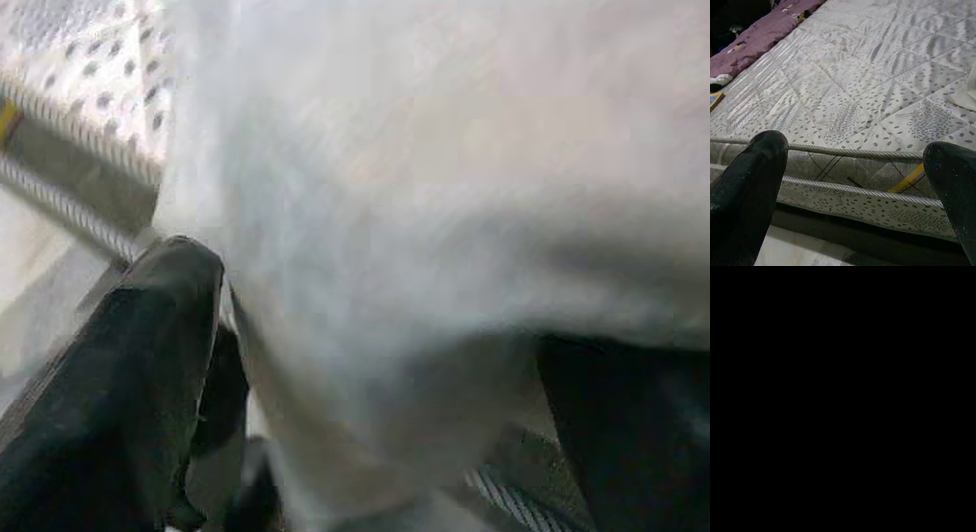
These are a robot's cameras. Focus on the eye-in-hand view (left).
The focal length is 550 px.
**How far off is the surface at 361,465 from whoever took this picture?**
~4.2 inches

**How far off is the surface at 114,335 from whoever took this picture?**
~2.4 inches

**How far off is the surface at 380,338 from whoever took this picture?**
~2.8 inches

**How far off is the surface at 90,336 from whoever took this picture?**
~2.5 inches

